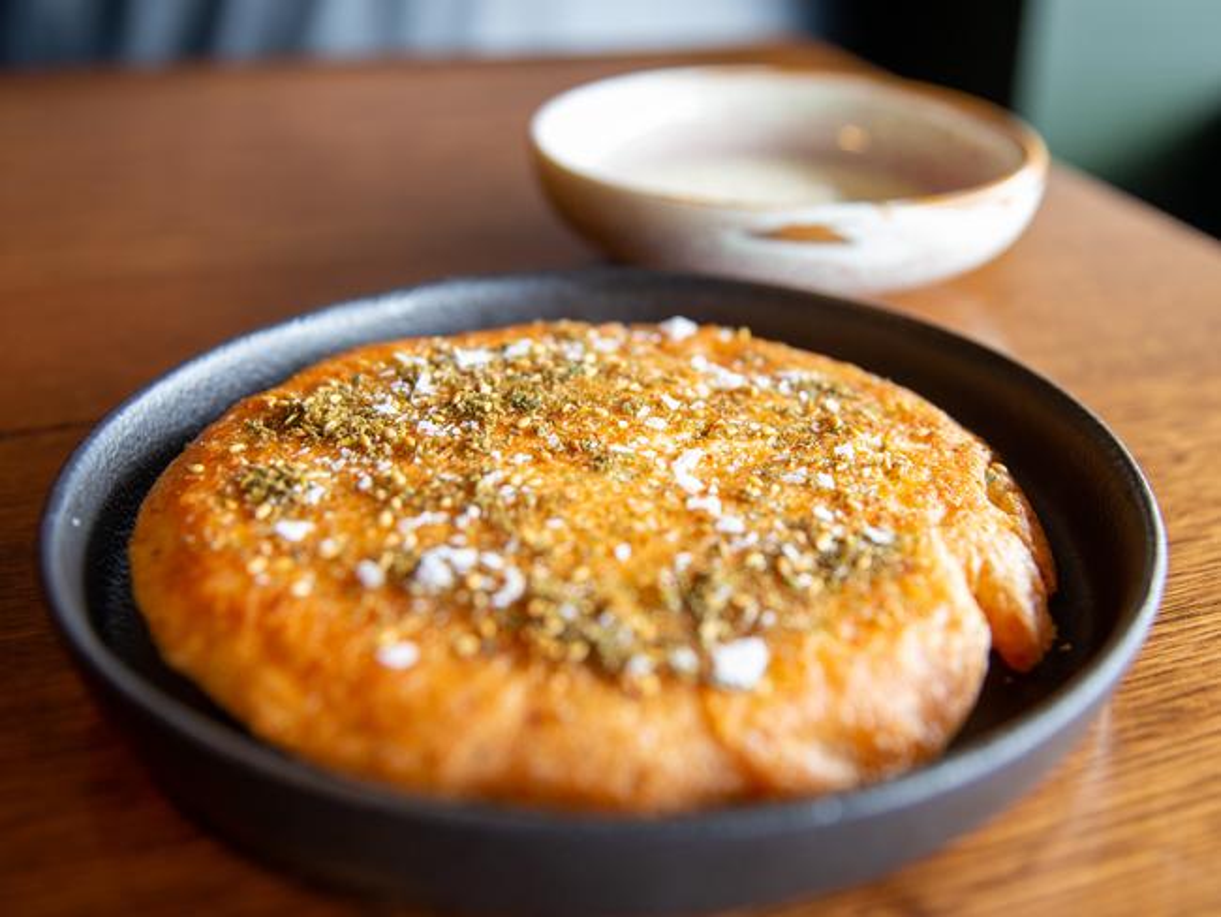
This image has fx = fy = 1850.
pixel (1009, 669) distance from lens: 13.8 inches
the white ceramic bowl at (788, 175) range from camera: 22.6 inches
the white ceramic bowl at (788, 175) → the pan rim at (594, 823) length: 12.9 inches
the pan rim at (594, 823) compared to pixel (1054, 209), nearer: the pan rim at (594, 823)
camera range to pixel (374, 395): 15.4 inches
